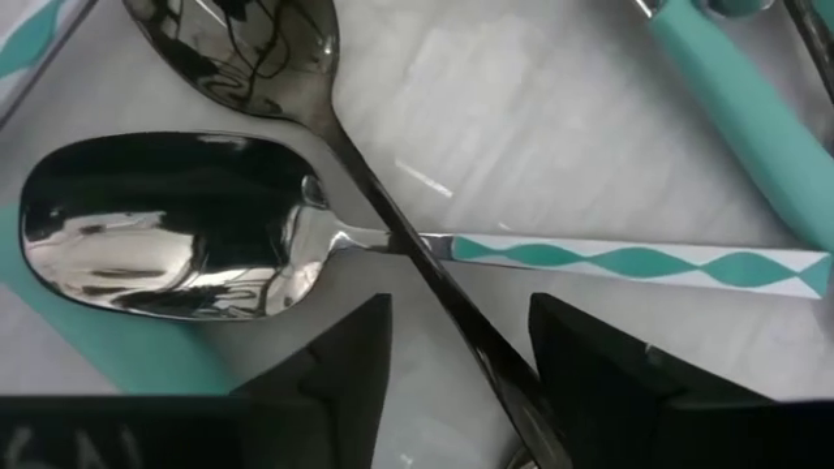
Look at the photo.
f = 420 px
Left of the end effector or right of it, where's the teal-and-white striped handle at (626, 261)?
right
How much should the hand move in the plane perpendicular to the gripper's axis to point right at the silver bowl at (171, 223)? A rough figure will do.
left by 59 mm, up by 29 mm
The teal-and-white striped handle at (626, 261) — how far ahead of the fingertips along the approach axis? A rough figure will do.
7 mm
